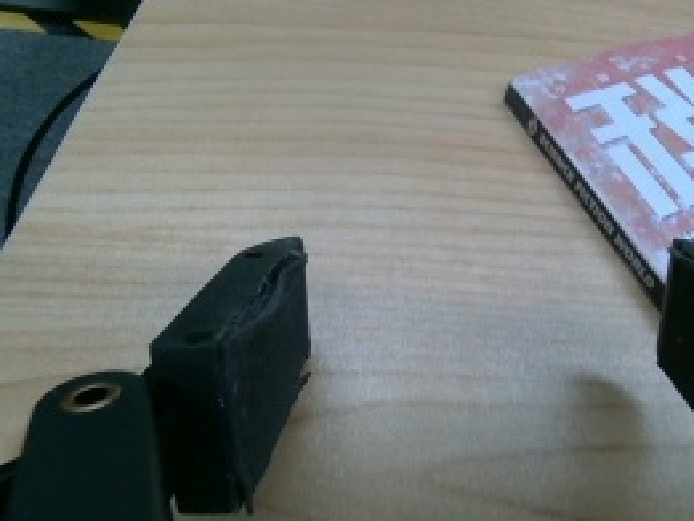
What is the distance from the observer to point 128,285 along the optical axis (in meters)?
0.120

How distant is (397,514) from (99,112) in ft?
0.374

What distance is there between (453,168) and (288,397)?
7.1 cm

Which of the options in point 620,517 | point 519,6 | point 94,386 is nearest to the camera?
point 94,386

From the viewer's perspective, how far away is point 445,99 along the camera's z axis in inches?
5.90

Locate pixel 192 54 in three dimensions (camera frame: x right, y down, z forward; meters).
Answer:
(-0.040, -0.055, 0.159)

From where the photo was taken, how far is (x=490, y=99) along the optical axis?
0.492 ft

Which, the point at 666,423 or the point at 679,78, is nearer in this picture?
the point at 666,423

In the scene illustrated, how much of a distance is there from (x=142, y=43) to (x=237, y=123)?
40 millimetres

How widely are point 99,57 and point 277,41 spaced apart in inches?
42.90

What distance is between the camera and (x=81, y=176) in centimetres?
13.5

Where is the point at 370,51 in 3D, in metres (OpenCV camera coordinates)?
(0.007, -0.058, 0.161)

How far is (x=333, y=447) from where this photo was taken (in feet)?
0.333

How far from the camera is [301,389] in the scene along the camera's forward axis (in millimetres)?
106

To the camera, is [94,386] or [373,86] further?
[373,86]

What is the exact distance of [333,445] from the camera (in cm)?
10.2

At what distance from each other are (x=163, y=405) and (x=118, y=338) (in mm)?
48

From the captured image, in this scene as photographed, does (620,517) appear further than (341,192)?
No

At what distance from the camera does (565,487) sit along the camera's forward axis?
96 millimetres

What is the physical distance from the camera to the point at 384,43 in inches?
6.38

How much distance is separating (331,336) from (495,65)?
0.309ft

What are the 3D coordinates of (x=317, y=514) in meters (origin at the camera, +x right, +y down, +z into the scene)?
(-0.004, 0.041, 0.096)

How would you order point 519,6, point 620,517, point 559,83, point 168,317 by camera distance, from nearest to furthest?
point 620,517 → point 168,317 → point 559,83 → point 519,6
